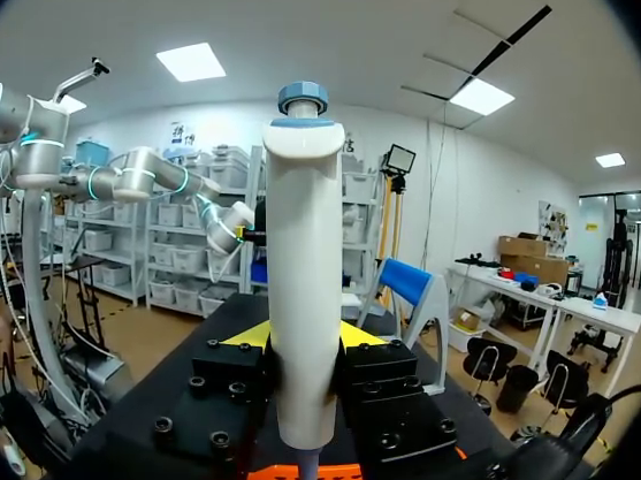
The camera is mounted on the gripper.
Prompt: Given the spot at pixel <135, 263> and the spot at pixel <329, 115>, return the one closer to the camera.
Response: the spot at pixel <135, 263>

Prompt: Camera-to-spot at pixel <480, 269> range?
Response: 2.05 m

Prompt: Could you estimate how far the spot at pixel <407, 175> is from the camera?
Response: 2.74 m

